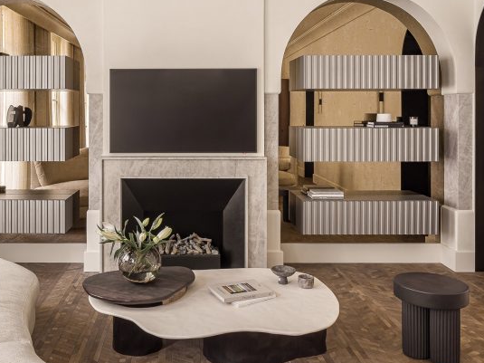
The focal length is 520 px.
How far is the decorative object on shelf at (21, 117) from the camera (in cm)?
472.3
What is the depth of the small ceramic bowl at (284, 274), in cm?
312.1
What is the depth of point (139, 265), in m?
2.91
